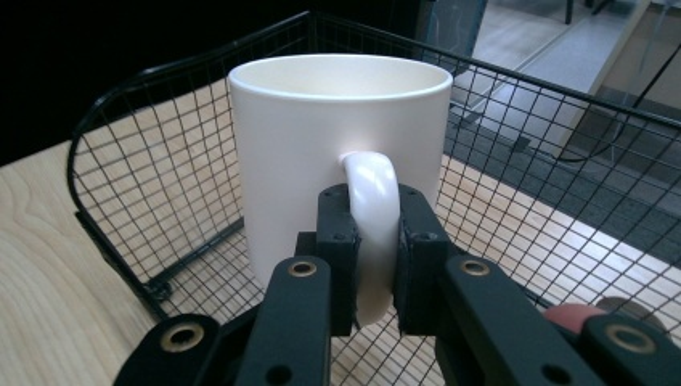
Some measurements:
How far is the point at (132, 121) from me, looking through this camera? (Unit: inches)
about 18 inches
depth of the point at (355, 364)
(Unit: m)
about 0.24 meters
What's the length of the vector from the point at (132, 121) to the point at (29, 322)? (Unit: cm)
about 27 centimeters
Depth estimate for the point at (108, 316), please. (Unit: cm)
about 26 centimeters
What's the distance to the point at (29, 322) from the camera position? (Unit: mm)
about 258 millimeters
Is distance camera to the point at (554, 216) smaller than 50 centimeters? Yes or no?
yes
